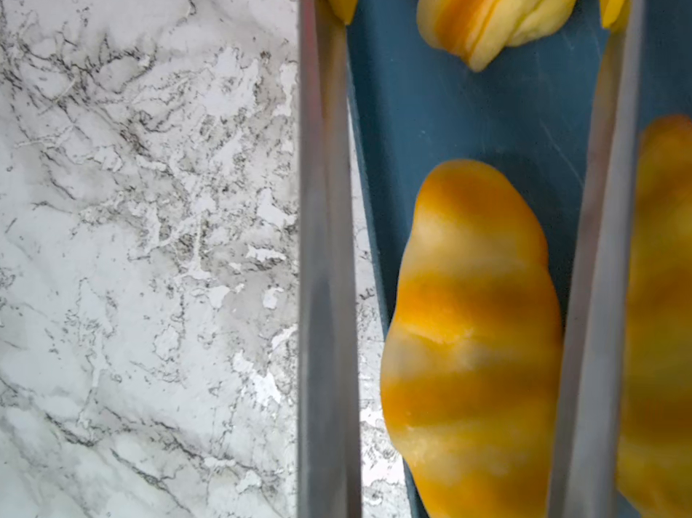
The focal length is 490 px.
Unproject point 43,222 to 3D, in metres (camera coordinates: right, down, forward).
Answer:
(-0.136, -0.014, 0.266)

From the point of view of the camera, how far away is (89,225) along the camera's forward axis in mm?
253

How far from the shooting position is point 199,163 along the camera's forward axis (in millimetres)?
228

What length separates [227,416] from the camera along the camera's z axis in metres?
0.21

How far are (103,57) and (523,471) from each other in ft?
0.79

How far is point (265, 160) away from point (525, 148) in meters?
0.10

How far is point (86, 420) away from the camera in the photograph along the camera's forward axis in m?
0.25

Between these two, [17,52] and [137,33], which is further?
[17,52]

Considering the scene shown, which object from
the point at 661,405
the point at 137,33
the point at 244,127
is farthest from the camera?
the point at 137,33

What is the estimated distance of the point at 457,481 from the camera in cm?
13.0

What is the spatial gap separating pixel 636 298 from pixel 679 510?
0.160ft

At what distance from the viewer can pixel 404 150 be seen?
0.606ft

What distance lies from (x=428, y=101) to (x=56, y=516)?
245 millimetres

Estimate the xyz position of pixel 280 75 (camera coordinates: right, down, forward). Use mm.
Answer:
(-23, -67, 212)

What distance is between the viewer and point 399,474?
7.06 inches

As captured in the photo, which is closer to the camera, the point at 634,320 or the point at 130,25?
the point at 634,320

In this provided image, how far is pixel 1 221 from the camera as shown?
10.97 inches

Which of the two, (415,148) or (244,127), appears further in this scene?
(244,127)

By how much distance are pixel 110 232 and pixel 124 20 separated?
8.6cm

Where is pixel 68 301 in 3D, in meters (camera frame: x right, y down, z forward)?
(-0.123, 0.020, 0.257)

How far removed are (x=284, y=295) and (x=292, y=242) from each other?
2.0 cm

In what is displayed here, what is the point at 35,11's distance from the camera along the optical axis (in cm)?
27.5

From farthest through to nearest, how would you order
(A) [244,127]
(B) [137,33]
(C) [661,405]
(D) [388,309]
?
(B) [137,33], (A) [244,127], (D) [388,309], (C) [661,405]
